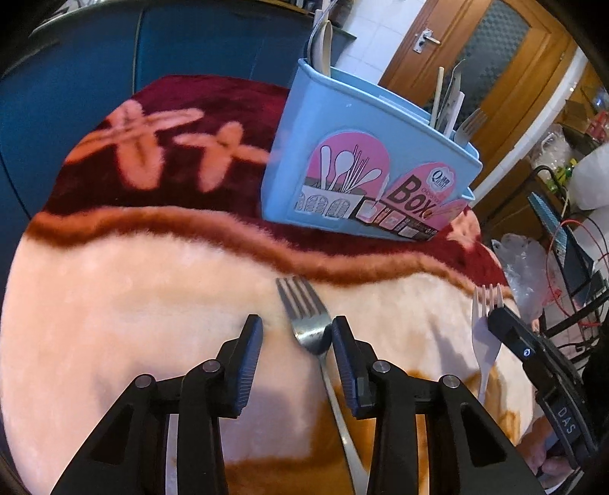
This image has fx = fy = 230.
Query: farther from camera: pixel (332, 288) or pixel (169, 435)?
Result: pixel (332, 288)
Query: What's the z-distance of pixel (237, 203) from the camera?
Result: about 16.8 centimetres
Query: Compute the depth of pixel (190, 104) in camera coordinates.
Result: about 22.0 centimetres
Query: pixel (362, 130) further than 9 centimetres from cam
Result: yep
